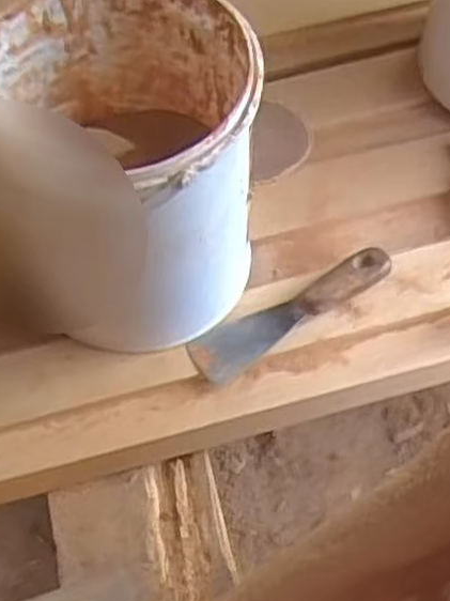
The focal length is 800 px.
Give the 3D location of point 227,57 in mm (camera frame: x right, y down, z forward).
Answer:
(1, -159, 535)

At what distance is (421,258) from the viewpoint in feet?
2.086

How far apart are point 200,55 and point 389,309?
233mm

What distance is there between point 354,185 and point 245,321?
0.541 ft

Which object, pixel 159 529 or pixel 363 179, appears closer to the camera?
pixel 159 529

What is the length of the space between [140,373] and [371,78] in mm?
360

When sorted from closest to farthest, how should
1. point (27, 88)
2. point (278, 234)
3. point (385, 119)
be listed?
point (27, 88) < point (278, 234) < point (385, 119)

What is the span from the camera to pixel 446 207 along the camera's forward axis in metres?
0.679

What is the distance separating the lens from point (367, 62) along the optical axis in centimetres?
76.1

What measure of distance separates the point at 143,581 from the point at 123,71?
1.224ft

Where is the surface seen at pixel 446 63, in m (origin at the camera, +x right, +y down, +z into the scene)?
(0.188, -0.201, 0.704)

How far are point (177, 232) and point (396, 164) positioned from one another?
28.0cm

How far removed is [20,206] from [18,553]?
0.856 metres

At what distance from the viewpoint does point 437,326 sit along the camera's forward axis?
2.019 ft

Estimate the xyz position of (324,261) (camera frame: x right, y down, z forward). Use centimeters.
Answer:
(8.1, -3.1, 66.1)

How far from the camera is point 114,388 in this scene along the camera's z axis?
23.08 inches

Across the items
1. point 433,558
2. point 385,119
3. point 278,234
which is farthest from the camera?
point 385,119

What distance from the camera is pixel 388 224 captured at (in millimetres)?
672

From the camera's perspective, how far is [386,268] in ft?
2.021

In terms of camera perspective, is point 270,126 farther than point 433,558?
Yes

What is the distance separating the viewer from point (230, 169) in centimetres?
47.8

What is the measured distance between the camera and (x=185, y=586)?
0.569 metres

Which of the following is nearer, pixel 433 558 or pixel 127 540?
pixel 433 558
